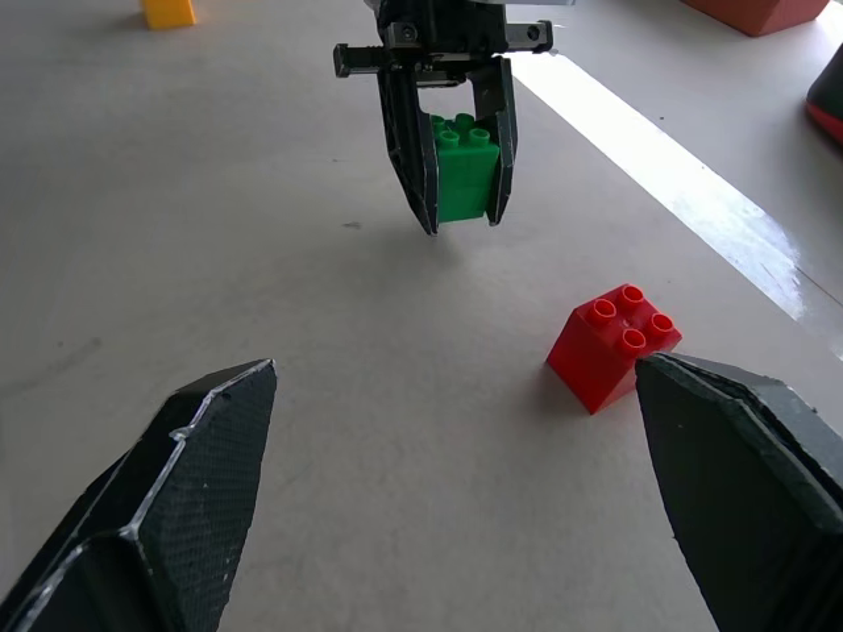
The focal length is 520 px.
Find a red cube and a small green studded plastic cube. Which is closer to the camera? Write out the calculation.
Red cube: pixel (619, 328), depth ≈ 18.8 cm
Small green studded plastic cube: pixel (466, 152), depth ≈ 22.7 cm
Depths: 18.8 < 22.7
Answer: red cube
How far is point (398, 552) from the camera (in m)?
0.166
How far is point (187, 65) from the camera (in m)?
0.335
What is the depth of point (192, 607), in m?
0.065
